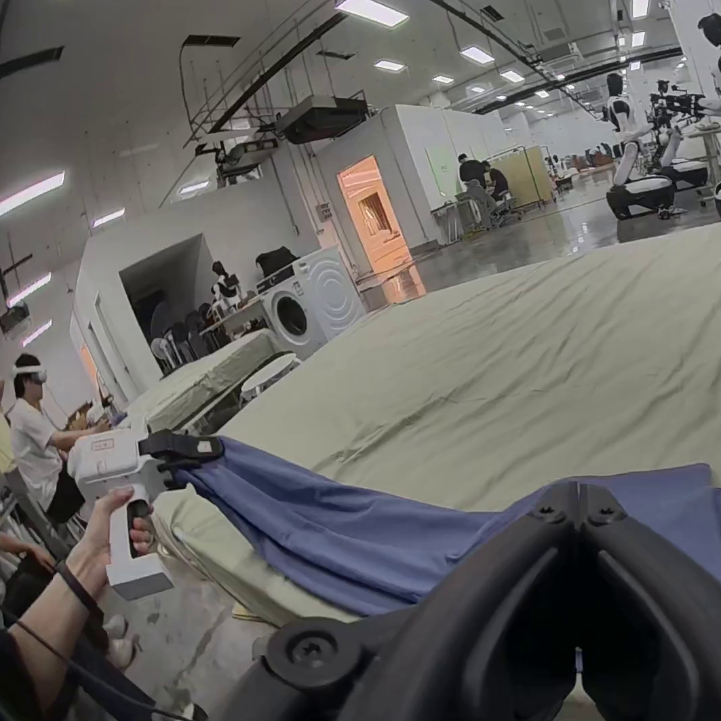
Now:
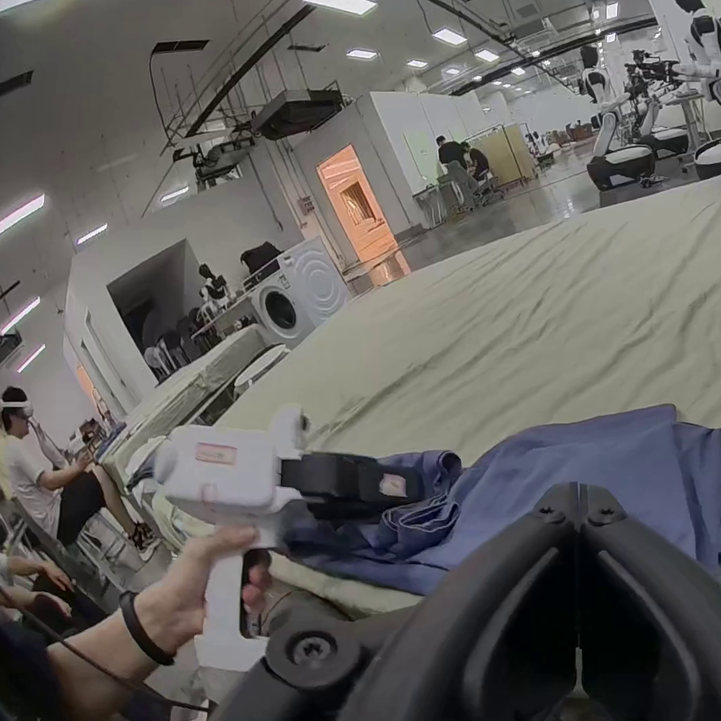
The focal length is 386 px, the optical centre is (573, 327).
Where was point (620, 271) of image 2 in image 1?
[648, 315]
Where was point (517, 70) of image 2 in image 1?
[541, 93]
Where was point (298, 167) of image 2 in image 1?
[318, 173]
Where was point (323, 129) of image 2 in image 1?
[347, 138]
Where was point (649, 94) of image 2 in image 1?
[671, 125]
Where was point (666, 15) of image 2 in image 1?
[692, 47]
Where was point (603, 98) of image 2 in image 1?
[627, 127]
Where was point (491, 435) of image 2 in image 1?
[520, 482]
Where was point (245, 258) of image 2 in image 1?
[260, 260]
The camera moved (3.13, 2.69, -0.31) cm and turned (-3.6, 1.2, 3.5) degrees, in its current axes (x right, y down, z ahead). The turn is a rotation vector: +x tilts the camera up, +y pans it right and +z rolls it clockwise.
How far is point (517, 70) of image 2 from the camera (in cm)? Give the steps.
Match in image 1: (541, 93)
Lens distortion: too large to triangulate
Depth by eye ≈ 666.3 cm
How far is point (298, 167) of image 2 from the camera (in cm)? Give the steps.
Match in image 1: (318, 173)
Lens distortion: too large to triangulate
Depth by eye ≈ 649.8 cm
